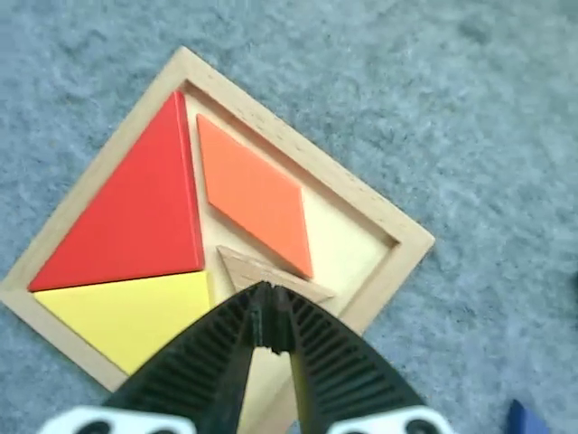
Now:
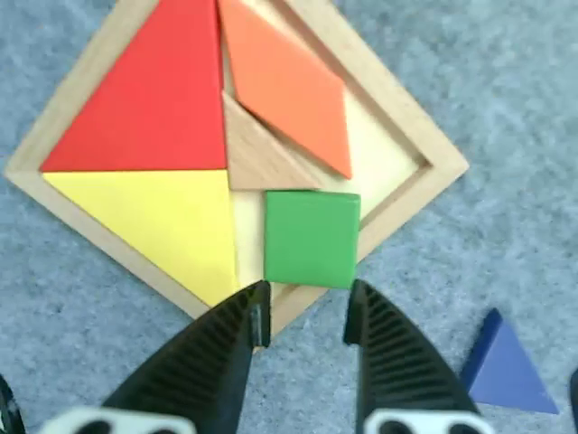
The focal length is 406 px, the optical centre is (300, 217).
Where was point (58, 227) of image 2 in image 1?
[41, 349]
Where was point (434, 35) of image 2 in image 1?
[375, 135]
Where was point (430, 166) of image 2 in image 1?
[397, 244]
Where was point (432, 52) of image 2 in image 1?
[376, 148]
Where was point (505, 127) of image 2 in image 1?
[461, 203]
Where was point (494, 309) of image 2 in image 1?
[514, 401]
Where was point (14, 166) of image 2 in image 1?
[5, 287]
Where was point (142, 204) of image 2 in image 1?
[121, 314]
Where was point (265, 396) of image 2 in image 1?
out of view
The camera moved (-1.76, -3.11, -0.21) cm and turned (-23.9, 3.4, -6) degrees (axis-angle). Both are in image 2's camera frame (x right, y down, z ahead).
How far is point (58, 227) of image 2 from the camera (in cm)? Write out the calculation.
Same point in image 1: (41, 349)
Lens distortion: small
Corrected for the turn = (41, 349) rotated by (23.9, -3.4, 6) degrees = (11, 148)
Parallax in y = 148 − 227 = -79 px
Pixels from centre = 148 − 217 = -69 px
Depth = (focal length × move down − pixels from centre × move ahead) / parallax = (406 × (-3.11) − (-69) × (-0.21)) / (-79) = (-1262.66 − 14.49) / (-79) = -1277.15 / (-79) = 16.2 cm
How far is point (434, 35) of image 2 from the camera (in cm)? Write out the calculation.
Same point in image 1: (375, 135)
Lens distortion: small
Corrected for the turn = (375, 135) rotated by (23.9, -3.4, 6) degrees = (382, -59)
Parallax in y = -59 − 35 = -94 px
Pixels from centre = -59 − 217 = -276 px
Depth = (focal length × move down − pixels from centre × move ahead) / parallax = (406 × (-3.11) − (-276) × (-0.21)) / (-94) = (-1262.66 − 57.96) / (-94) = -1320.62 / (-94) = 14.0 cm
